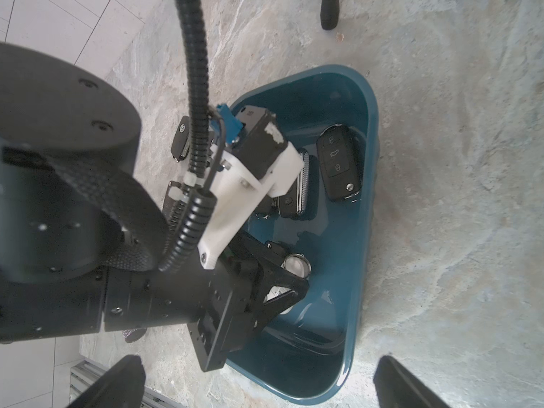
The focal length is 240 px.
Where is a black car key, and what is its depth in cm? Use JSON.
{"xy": [337, 165], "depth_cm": 22.3}
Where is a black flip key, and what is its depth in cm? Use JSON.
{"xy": [179, 145], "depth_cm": 40.3}
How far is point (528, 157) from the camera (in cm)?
16.2
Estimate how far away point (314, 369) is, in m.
0.215
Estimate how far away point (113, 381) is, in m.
0.078
